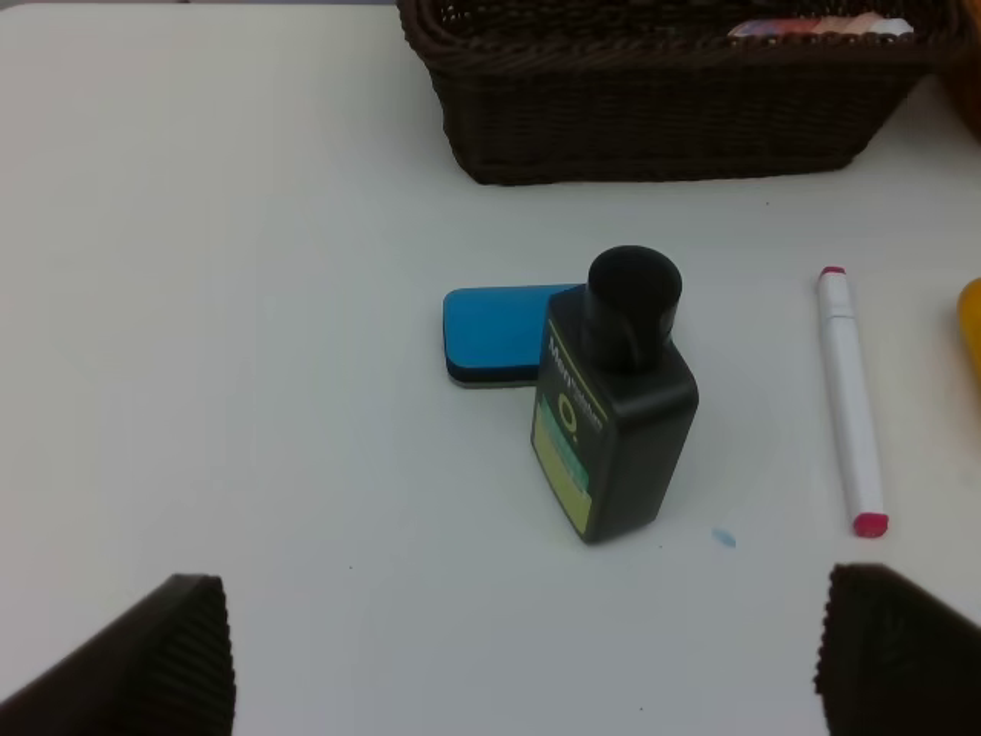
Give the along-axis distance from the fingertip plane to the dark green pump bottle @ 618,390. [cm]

The dark green pump bottle @ 618,390 is 19.4cm ahead.

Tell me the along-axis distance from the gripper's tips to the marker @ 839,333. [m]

0.330m in the pointing direction.

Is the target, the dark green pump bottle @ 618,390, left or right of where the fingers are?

Right, no doubt.

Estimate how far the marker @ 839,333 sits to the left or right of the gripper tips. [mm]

From here, 167mm right.

